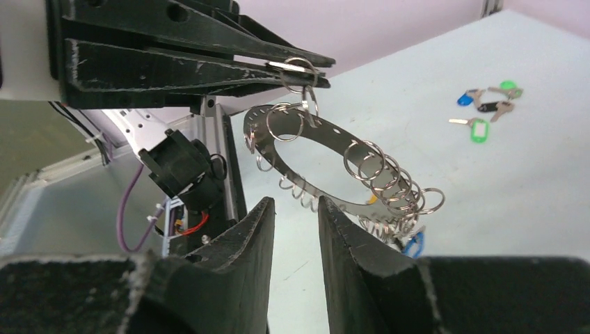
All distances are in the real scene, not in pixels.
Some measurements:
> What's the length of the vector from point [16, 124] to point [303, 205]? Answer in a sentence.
The real-world distance between point [16, 124] and point [303, 205] is approximately 72.6 cm.
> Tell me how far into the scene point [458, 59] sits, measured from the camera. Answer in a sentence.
In this image, the depth of point [458, 59] is roughly 62.1 cm.
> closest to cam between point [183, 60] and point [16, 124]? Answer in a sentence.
Looking at point [183, 60] and point [16, 124], the camera sits closer to point [183, 60].
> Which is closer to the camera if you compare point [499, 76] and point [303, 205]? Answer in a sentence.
When point [499, 76] and point [303, 205] are compared by distance to the camera, the closer is point [303, 205].
